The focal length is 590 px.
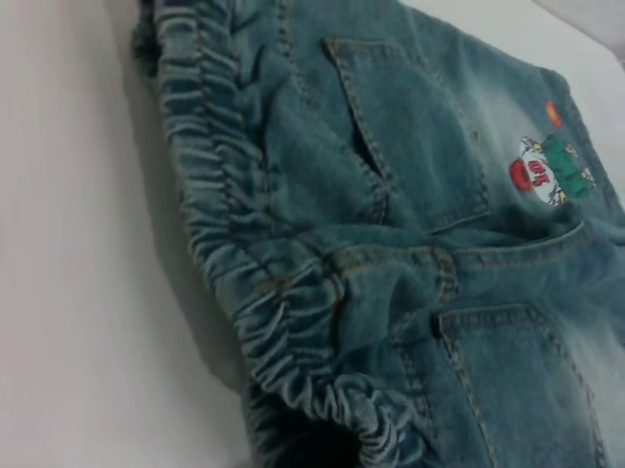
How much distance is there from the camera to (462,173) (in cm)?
43.6

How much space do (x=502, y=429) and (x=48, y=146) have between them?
0.266m

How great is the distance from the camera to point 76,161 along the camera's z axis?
237 mm

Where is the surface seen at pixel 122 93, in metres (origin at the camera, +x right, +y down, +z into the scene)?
(-0.080, -0.064, 0.264)

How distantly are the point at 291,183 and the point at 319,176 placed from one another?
0.67 inches

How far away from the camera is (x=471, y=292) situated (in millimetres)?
328

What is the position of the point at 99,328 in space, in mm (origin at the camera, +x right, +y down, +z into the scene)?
(-75, 33, 219)

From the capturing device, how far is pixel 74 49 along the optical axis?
0.255 metres

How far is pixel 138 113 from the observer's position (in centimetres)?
26.6

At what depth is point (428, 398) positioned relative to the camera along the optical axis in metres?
0.298

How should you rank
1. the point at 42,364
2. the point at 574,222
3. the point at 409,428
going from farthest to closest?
the point at 574,222, the point at 409,428, the point at 42,364

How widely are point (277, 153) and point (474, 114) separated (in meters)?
0.258

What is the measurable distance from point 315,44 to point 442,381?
0.679 feet

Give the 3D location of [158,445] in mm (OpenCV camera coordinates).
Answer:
(-53, 76, 219)

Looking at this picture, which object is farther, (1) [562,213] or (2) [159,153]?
(1) [562,213]

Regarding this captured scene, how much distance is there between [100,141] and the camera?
247 mm

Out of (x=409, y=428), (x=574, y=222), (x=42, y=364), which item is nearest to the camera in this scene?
(x=42, y=364)

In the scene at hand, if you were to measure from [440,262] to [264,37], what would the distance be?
15.2 centimetres

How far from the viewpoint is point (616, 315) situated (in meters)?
0.485

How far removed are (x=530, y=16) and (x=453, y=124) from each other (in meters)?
0.312

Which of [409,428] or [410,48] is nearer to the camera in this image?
[409,428]

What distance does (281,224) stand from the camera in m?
0.276
